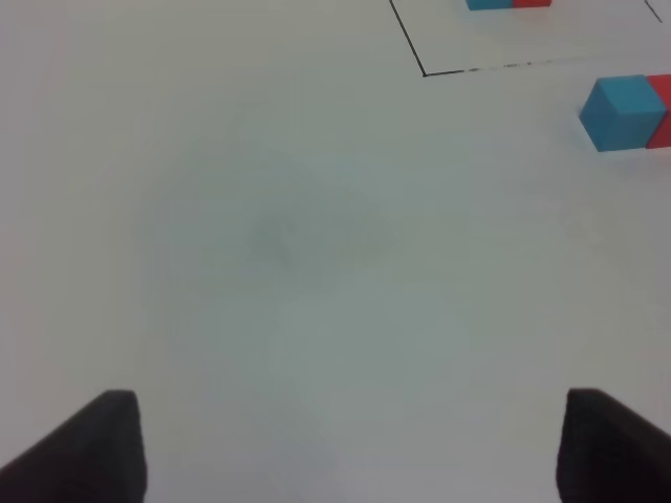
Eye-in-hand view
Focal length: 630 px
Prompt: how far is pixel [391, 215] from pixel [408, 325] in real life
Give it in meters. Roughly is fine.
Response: 0.09

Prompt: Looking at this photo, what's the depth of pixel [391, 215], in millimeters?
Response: 444

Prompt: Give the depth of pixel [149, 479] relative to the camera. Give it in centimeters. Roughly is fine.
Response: 9

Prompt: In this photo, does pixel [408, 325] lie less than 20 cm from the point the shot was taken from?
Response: no

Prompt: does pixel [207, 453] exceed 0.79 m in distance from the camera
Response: no

